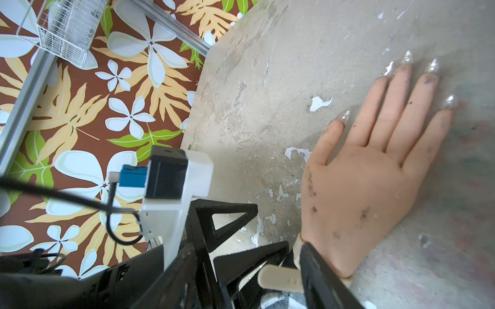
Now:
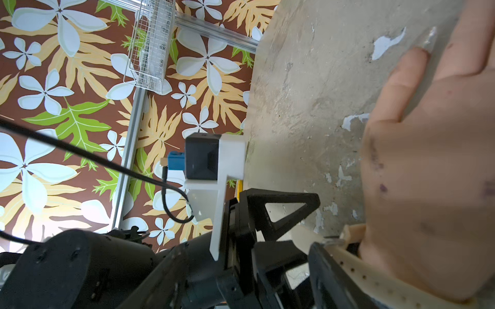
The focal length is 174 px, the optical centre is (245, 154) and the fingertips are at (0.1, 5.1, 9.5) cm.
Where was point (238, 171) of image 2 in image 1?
[204, 191]
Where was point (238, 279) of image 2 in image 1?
[197, 293]
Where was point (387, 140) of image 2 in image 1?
[319, 176]
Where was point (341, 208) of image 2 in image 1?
[278, 219]
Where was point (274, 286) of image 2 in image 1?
[231, 294]
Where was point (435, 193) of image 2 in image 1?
[343, 217]
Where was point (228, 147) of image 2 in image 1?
[197, 168]
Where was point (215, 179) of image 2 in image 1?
[178, 199]
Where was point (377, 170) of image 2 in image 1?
[312, 196]
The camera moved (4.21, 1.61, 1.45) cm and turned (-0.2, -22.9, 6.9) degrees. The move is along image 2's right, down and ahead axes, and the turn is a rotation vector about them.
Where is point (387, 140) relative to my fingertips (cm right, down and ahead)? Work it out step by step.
Match in image 1: (319, 176)
Lens distortion: small
Corrected for the turn = (319, 176) rotated by (0.2, 22.9, -6.9) degrees = (428, 165)
Parallax in x = 428 - 387 = 41 px
Pixels from centre = 428 - 245 = 183 px
Depth = (focal length * move right - pixels from centre * move ahead) / parallax = (174 * 4.21 - 183 * 1.45) / 41 = (732.54 - 265.35) / 41 = 467.19 / 41 = 11.4 cm
Right of the camera = (x - centre x) * depth / focal length = (387 - 245) * 11.4 / 174 = 9.3 cm
Down from the camera = (y - centre y) * depth / focal length = (140 - 154) * 11.4 / 174 = -0.9 cm
Offset = (right, down, depth) - fingertips = (9.3, -0.9, 11.4) - (0.1, 5.1, 9.5) = (9.2, -6.0, 1.9) cm
Between the fingers? no
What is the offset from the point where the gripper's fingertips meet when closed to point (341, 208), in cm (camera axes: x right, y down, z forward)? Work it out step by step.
Match in image 1: (278, 219)
Lens distortion: small
Corrected for the turn = (278, 219) rotated by (0.2, 22.9, -6.9) degrees = (370, 221)
Parallax in x = 370 - 341 = 29 px
Pixels from centre = 370 - 245 = 125 px
Depth = (focal length * move right - pixels from centre * move ahead) / parallax = (174 * 4.21 - 125 * 1.45) / 29 = (732.54 - 181.25) / 29 = 551.29 / 29 = 19.0 cm
Right of the camera ≈ 10.4 cm
Down from the camera ≈ 5.6 cm
Offset = (right, down, depth) - fingertips = (10.4, 5.6, 19.0) - (0.1, 5.1, 9.5) = (10.3, 0.5, 9.5) cm
Between the fingers? no
